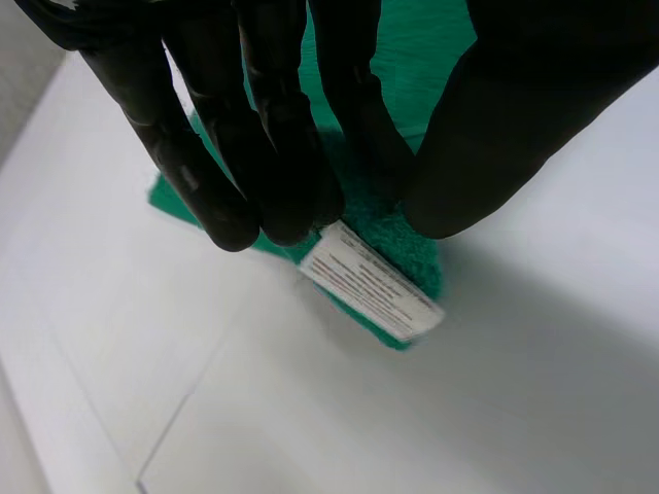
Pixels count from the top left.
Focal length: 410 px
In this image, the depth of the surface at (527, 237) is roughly 17.1cm.
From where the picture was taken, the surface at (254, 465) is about 22.3cm away.
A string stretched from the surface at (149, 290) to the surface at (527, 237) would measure 27.1cm.
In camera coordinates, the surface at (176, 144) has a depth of 11.1cm.
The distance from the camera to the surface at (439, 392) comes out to 17.3cm.
